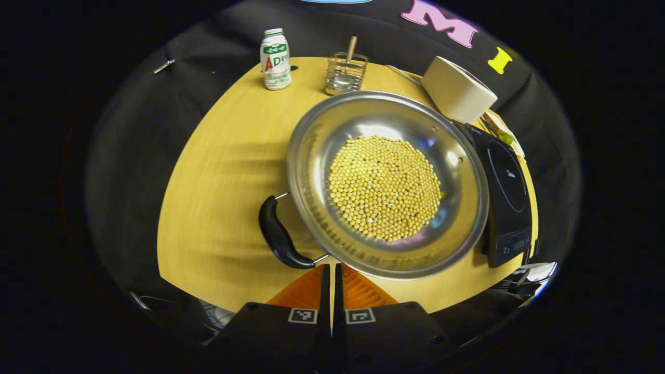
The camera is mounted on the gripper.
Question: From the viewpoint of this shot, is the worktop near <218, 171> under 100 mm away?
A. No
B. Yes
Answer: A

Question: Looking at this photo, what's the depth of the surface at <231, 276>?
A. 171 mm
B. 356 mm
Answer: A

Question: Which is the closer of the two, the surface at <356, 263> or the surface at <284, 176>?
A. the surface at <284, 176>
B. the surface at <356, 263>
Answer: B

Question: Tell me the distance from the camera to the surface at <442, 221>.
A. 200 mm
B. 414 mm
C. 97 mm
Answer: A

